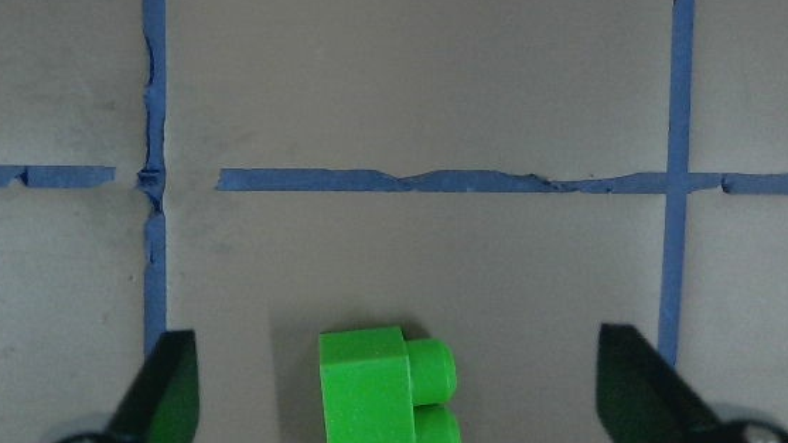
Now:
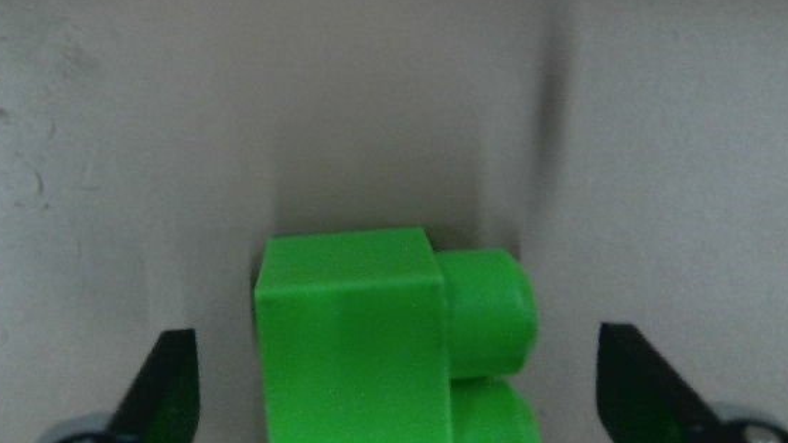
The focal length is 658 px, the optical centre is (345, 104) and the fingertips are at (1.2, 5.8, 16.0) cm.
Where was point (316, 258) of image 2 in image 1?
[345, 346]
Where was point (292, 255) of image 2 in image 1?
[332, 344]
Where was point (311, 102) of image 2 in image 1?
[341, 263]
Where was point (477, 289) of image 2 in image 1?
[426, 360]
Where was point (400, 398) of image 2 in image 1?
[389, 416]
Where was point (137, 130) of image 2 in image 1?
[251, 281]
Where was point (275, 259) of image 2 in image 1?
[324, 347]
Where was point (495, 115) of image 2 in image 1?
[435, 267]
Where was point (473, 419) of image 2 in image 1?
[427, 426]
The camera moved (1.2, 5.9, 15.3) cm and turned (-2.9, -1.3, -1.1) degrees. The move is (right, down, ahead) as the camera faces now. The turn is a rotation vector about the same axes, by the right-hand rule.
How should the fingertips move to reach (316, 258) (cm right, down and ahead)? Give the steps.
In image 1: (345, 346)
Lens distortion: small
With the camera's turn undone = (345, 346) rotated by (2.9, 1.3, 1.1) degrees = (356, 309)
Parallax in y = 309 - 258 = 51 px
Pixels from centre = 309 - 104 = 205 px
Depth = (focal length * move down - pixels from centre * move ahead) / parallax = (658 * 5.9 - 205 * 15.3) / 51 = (3882.2 - 3136.5) / 51 = 745.7 / 51 = 14.6 cm
Right of the camera = (x - centre x) * depth / focal length = (316 - 345) * 14.6 / 658 = -0.6 cm
Down from the camera = (y - centre y) * depth / focal length = (258 - 104) * 14.6 / 658 = 3.4 cm
From the fingertips = (right, down, depth) - fingertips = (-0.6, 3.4, 14.6) - (1.2, 5.8, 16.0) = (-1.8, -2.4, -1.4) cm
If I closed now, would that point be between the fingertips? no
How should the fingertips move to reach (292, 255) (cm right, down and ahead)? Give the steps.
In image 1: (332, 344)
Lens distortion: small
With the camera's turn undone = (332, 344) rotated by (2.9, 1.3, 1.1) degrees = (343, 307)
Parallax in y = 307 - 255 = 52 px
Pixels from centre = 307 - 104 = 203 px
Depth = (focal length * move down - pixels from centre * move ahead) / parallax = (658 * 5.9 - 203 * 15.3) / 52 = (3882.2 - 3105.9) / 52 = 776.3 / 52 = 14.9 cm
Right of the camera = (x - centre x) * depth / focal length = (292 - 345) * 14.9 / 658 = -1.2 cm
Down from the camera = (y - centre y) * depth / focal length = (255 - 104) * 14.9 / 658 = 3.4 cm
From the fingertips = (right, down, depth) - fingertips = (-1.2, 3.4, 14.9) - (1.2, 5.8, 16.0) = (-2.4, -2.4, -1.1) cm
If I closed now, would that point be between the fingertips? no
